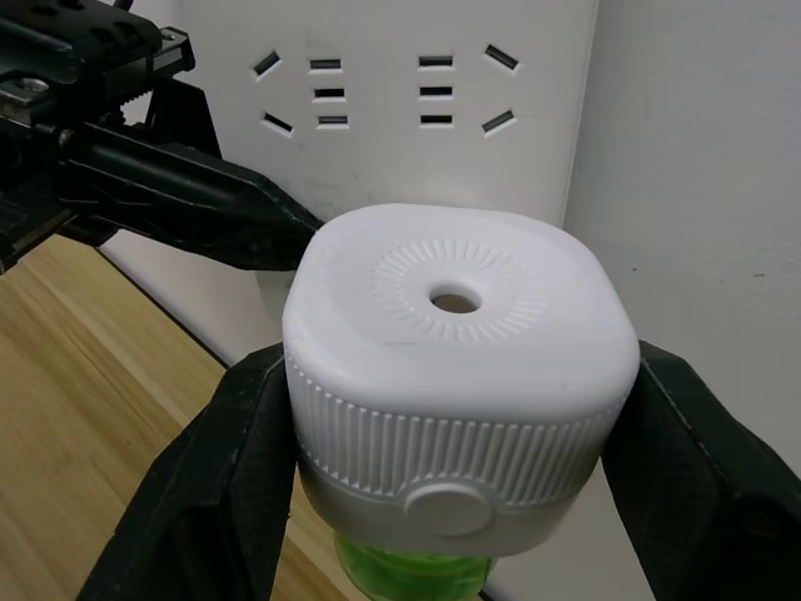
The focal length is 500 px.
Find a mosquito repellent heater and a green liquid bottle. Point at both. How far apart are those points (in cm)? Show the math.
Mosquito repellent heater: at (458, 376), depth ≈ 6.7 cm
Green liquid bottle: at (407, 579), depth ≈ 10.2 cm
Offset in the image plane ≈ 4.8 cm
Depth offset = 10.2 − 6.7 = 3.5 cm
Total distance = √(offset in the image plane² + depth offset²) = √(4.8² + 3.5²) = 5.9 cm
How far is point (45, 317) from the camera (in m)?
0.397
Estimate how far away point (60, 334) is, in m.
0.387
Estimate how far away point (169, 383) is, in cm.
36.4
